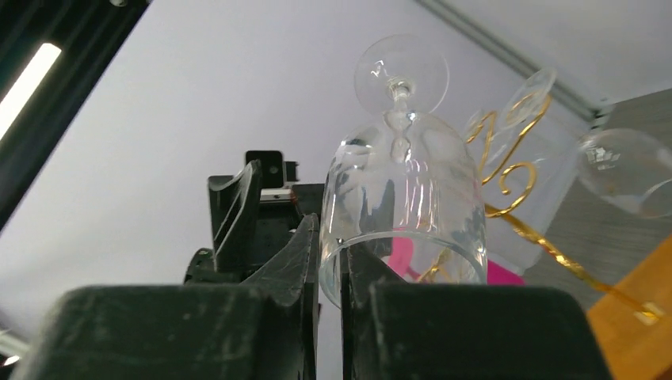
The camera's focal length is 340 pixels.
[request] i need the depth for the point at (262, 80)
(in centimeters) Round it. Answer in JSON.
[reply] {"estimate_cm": 70}
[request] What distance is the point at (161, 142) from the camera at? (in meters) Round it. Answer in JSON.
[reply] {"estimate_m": 0.67}
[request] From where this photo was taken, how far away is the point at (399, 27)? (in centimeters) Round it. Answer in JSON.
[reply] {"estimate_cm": 74}
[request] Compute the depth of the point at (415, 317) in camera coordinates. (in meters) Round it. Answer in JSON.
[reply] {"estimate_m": 0.03}
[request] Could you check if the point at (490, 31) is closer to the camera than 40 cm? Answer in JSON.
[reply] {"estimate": false}
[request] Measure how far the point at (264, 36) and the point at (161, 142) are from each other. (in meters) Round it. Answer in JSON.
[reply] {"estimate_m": 0.30}
